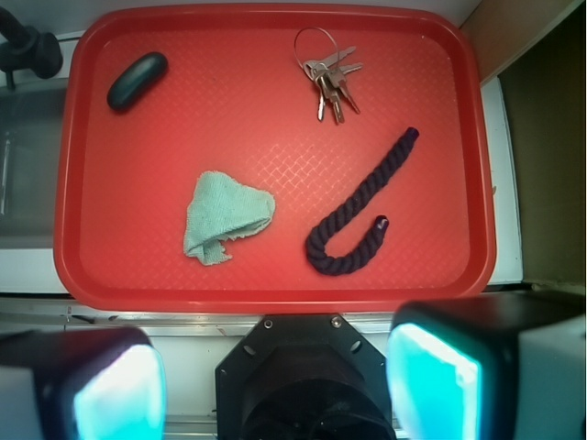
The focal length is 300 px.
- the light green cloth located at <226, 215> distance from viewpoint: 28.4 cm
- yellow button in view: False
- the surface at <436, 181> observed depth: 31.5 cm
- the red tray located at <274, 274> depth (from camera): 29.7 cm
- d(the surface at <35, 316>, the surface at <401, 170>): 41.3 cm
